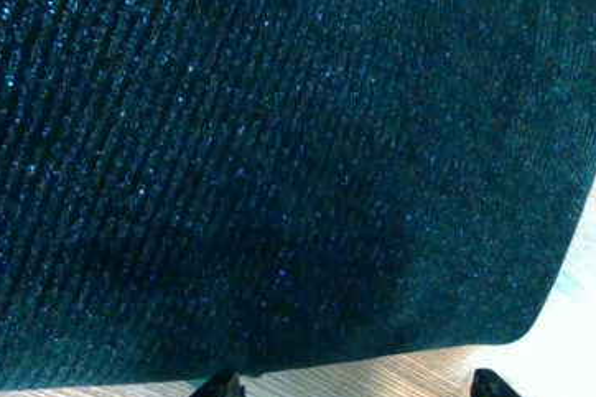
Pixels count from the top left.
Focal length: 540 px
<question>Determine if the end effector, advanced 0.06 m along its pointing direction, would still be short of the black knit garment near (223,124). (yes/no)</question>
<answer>no</answer>
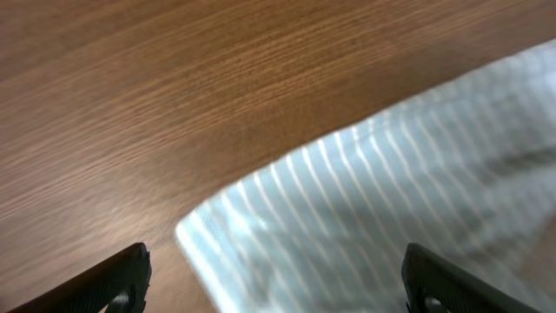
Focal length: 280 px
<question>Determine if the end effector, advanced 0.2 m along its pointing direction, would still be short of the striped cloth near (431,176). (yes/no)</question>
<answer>no</answer>
